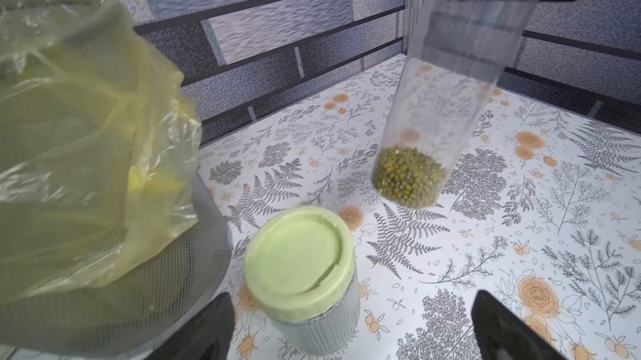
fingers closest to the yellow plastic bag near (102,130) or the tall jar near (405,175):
the tall jar
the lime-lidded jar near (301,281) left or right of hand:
left
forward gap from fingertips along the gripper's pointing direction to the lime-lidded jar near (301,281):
2 in
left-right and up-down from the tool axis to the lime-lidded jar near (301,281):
left by 1 in; down by 2 in
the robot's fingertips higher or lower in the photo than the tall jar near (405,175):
lower
